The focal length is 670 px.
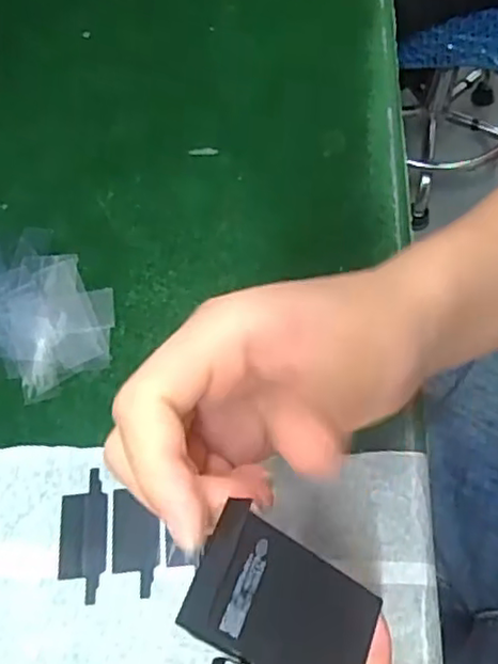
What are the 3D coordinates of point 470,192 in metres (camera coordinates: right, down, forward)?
(0.394, -0.252, 1.149)

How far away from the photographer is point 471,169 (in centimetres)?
108.9

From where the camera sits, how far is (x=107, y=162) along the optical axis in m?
0.359

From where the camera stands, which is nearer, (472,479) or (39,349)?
(39,349)

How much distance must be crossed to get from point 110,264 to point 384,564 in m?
0.185

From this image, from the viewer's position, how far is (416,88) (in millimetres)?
1134

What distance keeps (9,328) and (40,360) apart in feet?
0.078

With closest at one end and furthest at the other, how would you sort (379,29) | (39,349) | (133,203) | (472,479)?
1. (39,349)
2. (133,203)
3. (379,29)
4. (472,479)

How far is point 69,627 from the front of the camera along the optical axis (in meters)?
0.264

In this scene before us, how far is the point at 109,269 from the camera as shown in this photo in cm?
32.9

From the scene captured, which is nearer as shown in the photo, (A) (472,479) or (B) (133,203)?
(B) (133,203)

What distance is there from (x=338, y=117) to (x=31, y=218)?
171 mm

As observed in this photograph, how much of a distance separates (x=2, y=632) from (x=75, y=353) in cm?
11.3

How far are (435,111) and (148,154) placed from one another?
93.7 cm

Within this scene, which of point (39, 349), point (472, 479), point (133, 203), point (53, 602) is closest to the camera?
point (53, 602)

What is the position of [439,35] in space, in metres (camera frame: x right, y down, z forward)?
(0.252, -0.395, 0.843)

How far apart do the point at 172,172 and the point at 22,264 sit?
0.292ft

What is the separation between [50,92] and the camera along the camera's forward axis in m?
0.385

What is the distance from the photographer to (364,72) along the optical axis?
1.211 ft

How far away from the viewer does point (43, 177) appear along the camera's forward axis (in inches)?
14.14

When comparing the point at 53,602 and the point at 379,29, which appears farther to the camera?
the point at 379,29

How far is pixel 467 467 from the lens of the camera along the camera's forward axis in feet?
1.653

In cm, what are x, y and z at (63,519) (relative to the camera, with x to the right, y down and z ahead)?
(-7.5, 7.4, 28.2)
